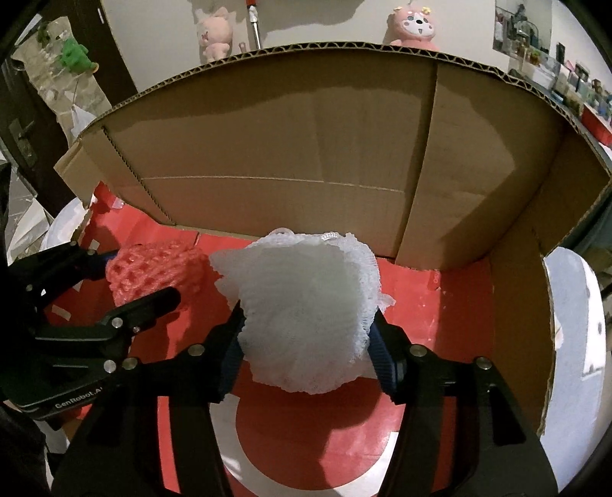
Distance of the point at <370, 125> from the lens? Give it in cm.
8.5 centimeters.
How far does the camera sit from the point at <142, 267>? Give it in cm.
13.0 centimeters.
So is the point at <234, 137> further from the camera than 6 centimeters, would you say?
Yes.
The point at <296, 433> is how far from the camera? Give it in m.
0.112 meters.
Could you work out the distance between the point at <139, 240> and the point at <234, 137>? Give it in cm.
17.4 centimeters.
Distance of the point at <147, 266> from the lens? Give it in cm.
13.1 centimeters.
